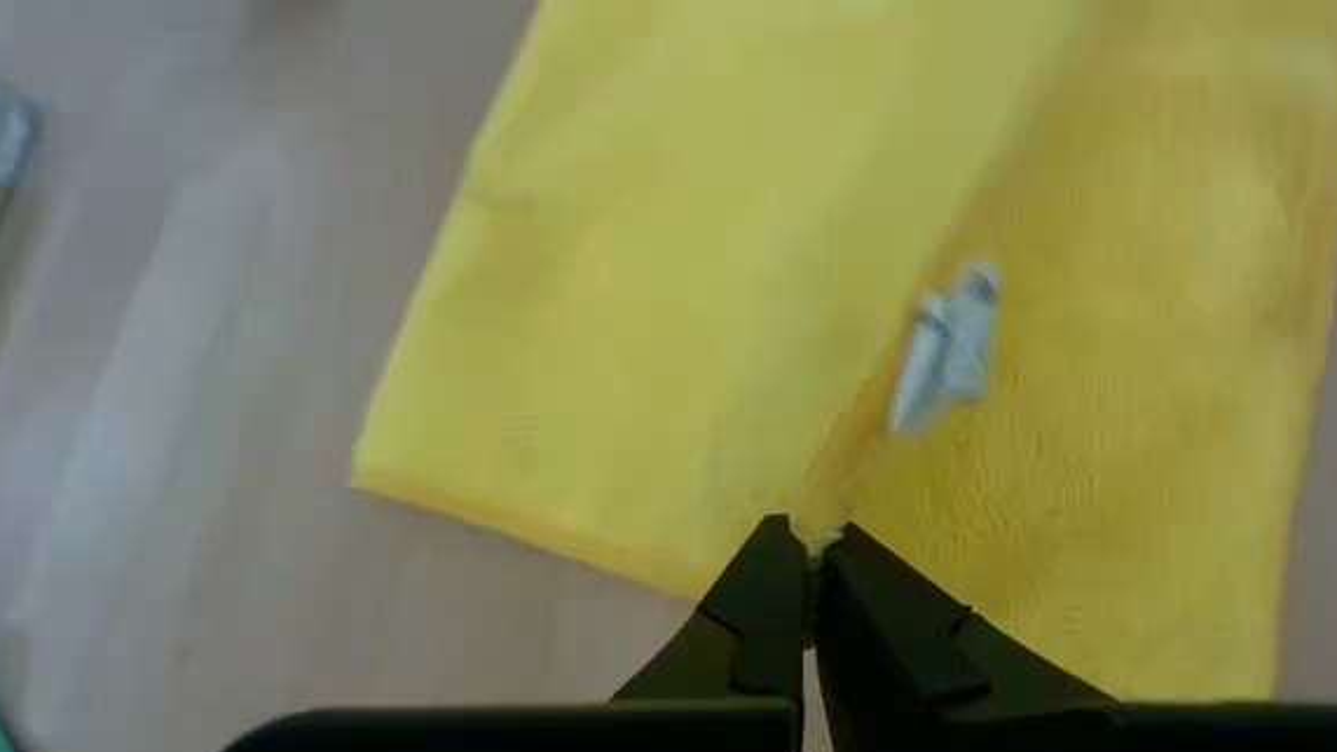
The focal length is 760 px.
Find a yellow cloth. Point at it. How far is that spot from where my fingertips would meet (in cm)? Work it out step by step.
Where the fingertips would meet: at (802, 561), depth: about 11.0 cm
Yellow cloth: at (755, 160), depth: about 19.8 cm
Forward = object depth - fingertip depth = 19.8 - 11.0 = 8.8 cm
Right of the fingertips: about -0.4 cm
Down from the fingertips: about -8.9 cm
Distance = sqrt(forward^2 + right^2 + down^2) = sqrt(8.8^2 + (-0.4)^2 + (-8.9)^2) = 12.5 cm
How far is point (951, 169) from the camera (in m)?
0.183
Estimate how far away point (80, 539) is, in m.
0.232
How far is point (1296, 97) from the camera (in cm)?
16.7
